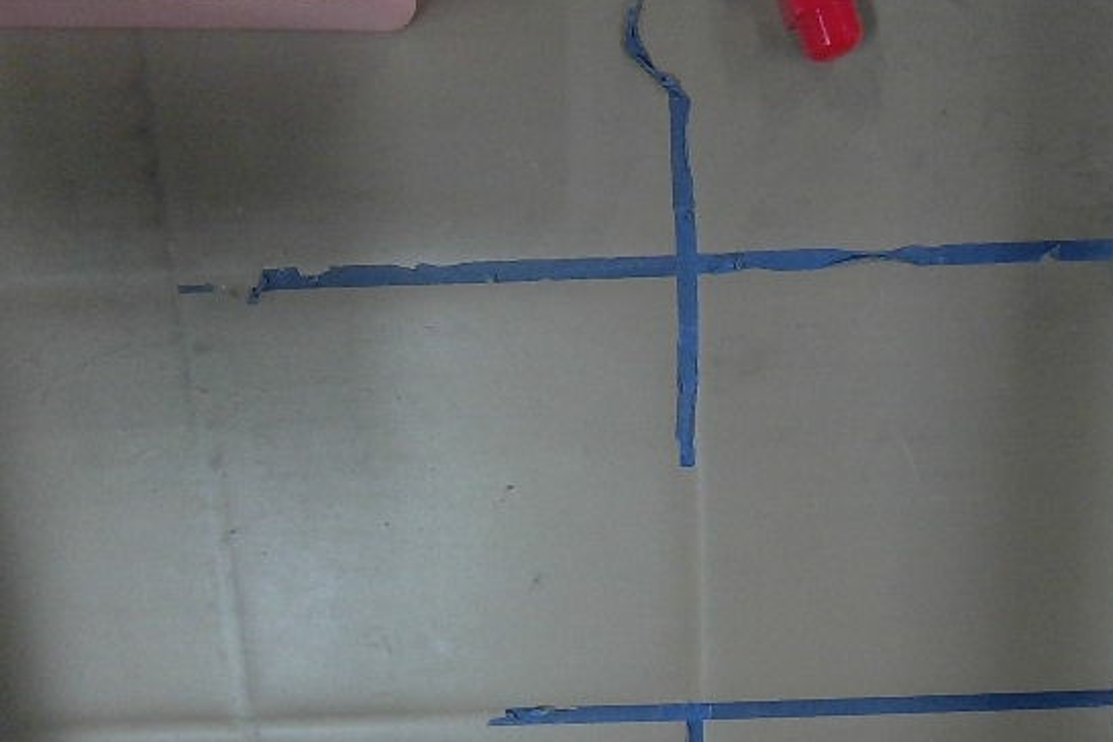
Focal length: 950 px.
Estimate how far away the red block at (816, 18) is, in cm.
41.2
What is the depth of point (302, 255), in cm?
46.3
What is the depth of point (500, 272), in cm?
46.5
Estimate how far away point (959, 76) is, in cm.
44.4
